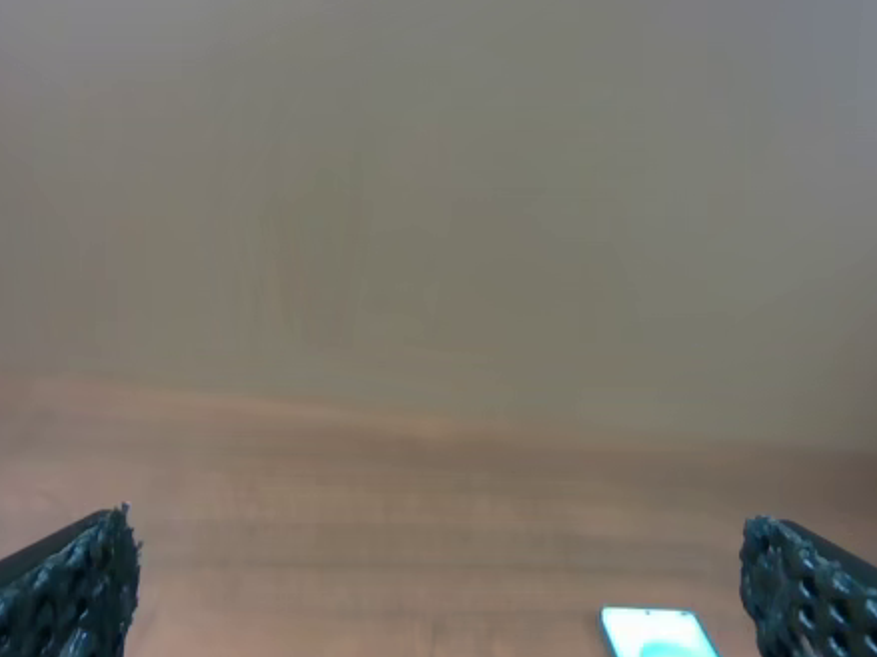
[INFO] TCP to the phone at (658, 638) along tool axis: 8.3 inches
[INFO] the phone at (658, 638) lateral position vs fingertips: right by 5.2 inches
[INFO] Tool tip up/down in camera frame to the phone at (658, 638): down
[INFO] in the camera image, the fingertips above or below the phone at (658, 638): above
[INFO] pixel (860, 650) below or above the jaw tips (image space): below
